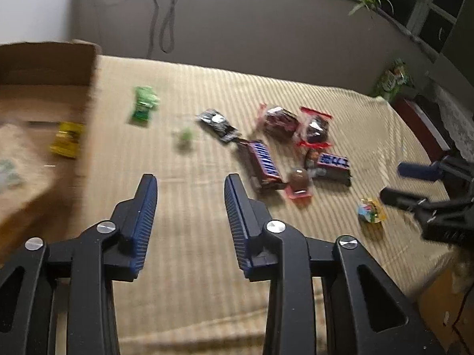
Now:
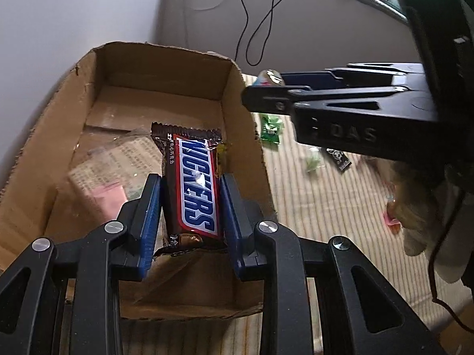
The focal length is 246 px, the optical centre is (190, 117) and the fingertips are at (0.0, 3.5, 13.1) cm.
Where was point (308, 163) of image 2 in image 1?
[180, 137]
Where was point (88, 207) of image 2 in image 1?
out of view
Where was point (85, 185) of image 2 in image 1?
out of view
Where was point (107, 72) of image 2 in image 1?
out of view
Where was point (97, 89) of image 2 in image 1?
out of view
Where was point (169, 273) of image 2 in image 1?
[14, 227]
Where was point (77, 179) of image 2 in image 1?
out of view
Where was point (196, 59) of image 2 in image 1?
[65, 48]
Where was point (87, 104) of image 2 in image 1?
out of view
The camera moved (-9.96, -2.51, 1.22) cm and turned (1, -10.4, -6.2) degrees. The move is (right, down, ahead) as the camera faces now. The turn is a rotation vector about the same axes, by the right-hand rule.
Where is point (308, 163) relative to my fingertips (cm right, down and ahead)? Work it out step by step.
Same point in image 1: (180, 137)
Lens distortion: too large to triangulate
Depth by eye ≈ 25.8 cm
Right of the camera ≈ 13.6 cm
Down from the camera ≈ 5.4 cm
From the fingertips = (right, down, depth) - fingertips = (13.6, 5.4, 25.8) - (0.0, 3.5, 13.1) = (13.6, 1.9, 12.7) cm
Would the fingertips close on that exact spot? no
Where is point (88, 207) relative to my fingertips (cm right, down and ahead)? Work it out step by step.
Same point in image 1: out of view, so can't triangulate
Depth by eye ≈ 14.9 cm
Right of the camera ≈ -6.9 cm
Down from the camera ≈ 6.2 cm
From the fingertips = (right, down, depth) - fingertips = (-6.9, 6.2, 14.9) - (0.0, 3.5, 13.1) = (-6.9, 2.7, 1.8) cm
Would the fingertips close on that exact spot? no
